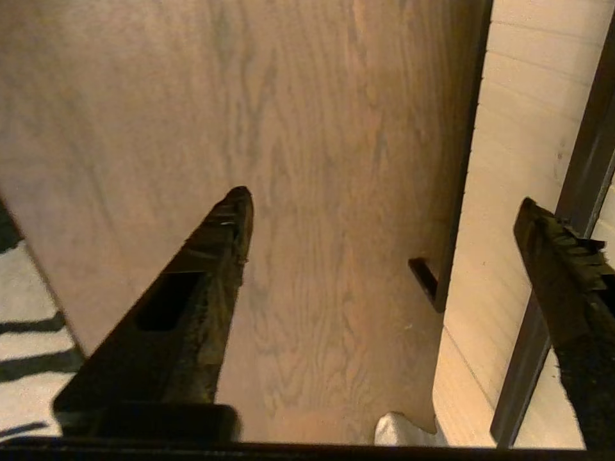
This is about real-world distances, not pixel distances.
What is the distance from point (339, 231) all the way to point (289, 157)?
4.65 inches

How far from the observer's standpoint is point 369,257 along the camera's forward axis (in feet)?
1.804

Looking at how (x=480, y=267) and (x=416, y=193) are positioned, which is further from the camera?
(x=416, y=193)

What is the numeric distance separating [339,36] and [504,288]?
0.286 metres

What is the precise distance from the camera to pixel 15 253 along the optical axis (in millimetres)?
464

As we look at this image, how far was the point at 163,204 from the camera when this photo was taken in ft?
1.526

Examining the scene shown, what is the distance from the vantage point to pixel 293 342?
0.603 m

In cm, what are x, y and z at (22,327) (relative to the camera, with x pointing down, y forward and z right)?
(11.2, 50.9, -32.8)

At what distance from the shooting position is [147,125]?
421 mm

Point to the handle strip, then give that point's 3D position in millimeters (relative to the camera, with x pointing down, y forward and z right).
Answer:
(603,129), at (-53, 199, 153)

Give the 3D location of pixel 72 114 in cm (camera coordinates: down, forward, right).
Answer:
(-10.8, 40.5, -21.6)

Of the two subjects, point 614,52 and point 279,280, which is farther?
point 279,280

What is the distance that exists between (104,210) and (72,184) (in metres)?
0.039

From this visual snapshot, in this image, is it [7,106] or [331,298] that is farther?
[331,298]

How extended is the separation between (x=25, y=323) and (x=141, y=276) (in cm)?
14.0

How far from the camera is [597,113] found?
0.200 m

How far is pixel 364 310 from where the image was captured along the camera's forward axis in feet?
1.956

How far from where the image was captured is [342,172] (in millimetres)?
483
